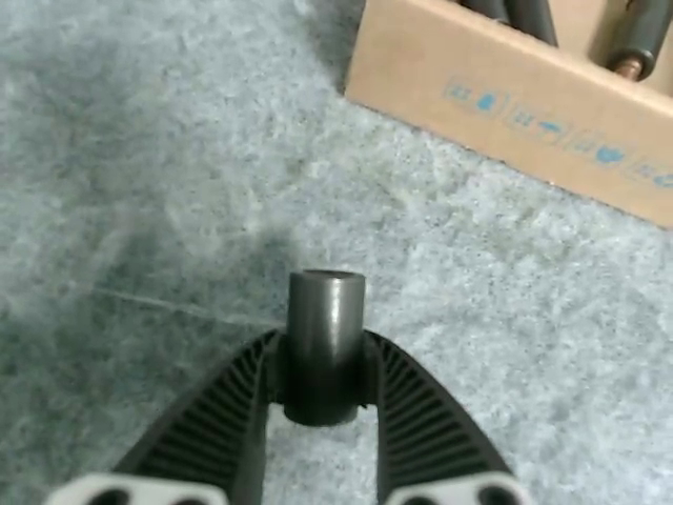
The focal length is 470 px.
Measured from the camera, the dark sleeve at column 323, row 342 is 11.4 cm away.
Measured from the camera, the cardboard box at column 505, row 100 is 15.0 cm away.
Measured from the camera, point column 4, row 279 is 13.7 cm away.
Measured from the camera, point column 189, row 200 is 15.4 cm away.
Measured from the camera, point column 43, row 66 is 16.0 cm away.
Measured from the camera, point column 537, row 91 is 14.2 cm away.
